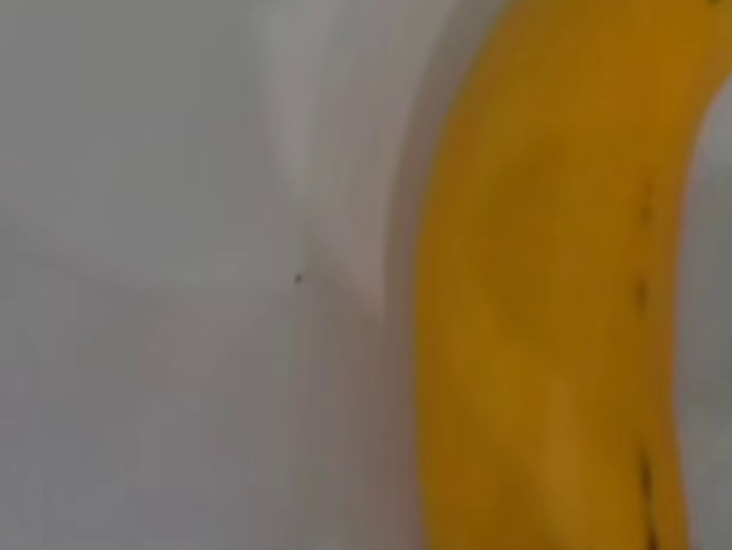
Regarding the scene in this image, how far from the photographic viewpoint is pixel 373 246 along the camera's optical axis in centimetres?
19.4

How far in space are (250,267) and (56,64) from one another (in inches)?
1.68

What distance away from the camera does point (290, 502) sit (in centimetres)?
18.7

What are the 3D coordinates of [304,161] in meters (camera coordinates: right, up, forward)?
(-0.010, 0.018, 0.188)

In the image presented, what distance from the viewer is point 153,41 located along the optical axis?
0.18m

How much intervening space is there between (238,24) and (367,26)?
0.02m

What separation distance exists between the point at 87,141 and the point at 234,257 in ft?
0.10

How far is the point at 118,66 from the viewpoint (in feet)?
0.57

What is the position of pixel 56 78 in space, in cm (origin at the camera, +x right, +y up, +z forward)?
(-4.5, 2.9, 17.0)

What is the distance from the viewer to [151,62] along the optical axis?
177 millimetres

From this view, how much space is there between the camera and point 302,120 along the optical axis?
188 mm

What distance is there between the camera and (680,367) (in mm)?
223

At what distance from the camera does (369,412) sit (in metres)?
0.19

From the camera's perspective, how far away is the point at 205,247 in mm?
180

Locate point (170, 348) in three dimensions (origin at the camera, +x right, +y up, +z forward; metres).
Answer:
(-0.029, -0.011, 0.178)

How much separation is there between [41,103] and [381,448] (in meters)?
0.08

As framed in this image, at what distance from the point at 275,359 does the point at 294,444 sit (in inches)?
0.54
